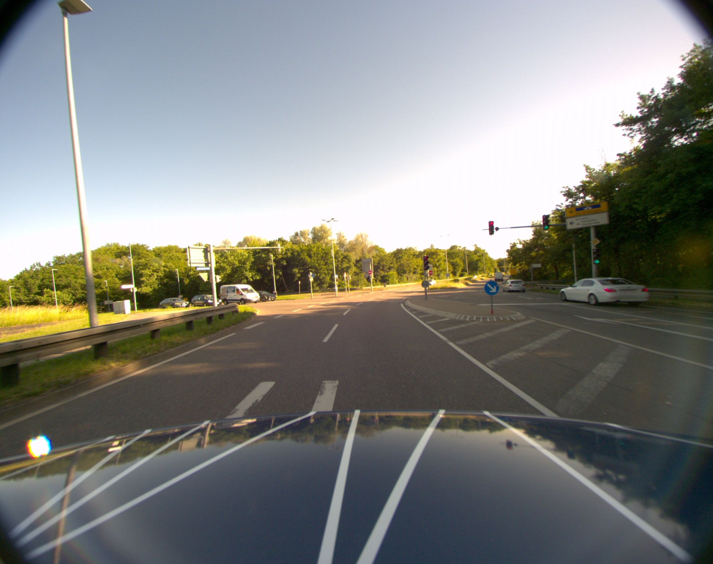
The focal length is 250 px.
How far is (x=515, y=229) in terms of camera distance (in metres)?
19.9

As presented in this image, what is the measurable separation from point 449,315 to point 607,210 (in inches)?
638

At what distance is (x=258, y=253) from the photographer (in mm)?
57799

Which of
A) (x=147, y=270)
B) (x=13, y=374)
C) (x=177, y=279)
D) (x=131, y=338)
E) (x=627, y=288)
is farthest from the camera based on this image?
(x=177, y=279)

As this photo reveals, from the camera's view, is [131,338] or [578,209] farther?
[578,209]

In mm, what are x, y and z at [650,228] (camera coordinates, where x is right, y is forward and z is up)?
(20195, 17253, 3871)

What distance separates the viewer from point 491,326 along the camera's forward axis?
9168 mm

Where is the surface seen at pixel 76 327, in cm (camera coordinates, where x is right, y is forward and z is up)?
(-1310, 1166, -200)

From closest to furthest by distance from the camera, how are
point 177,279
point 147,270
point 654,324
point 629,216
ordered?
point 654,324
point 629,216
point 147,270
point 177,279

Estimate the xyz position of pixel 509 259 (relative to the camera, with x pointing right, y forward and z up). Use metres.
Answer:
(34.53, 57.18, 5.78)

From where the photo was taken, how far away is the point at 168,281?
6786cm

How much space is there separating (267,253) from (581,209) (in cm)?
5133

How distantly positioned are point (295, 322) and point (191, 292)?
6864 centimetres

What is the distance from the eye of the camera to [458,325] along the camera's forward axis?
954 centimetres

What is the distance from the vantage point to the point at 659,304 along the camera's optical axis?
10.4 m

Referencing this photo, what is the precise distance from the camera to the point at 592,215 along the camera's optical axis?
17826 millimetres

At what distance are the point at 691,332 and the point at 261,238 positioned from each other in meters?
79.3

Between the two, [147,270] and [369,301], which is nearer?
[369,301]

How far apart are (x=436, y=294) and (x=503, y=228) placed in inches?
442

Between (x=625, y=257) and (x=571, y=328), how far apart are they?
22.4 meters

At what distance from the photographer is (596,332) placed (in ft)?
24.8

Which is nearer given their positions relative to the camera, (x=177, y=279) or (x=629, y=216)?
(x=629, y=216)

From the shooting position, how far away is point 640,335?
22.7 feet
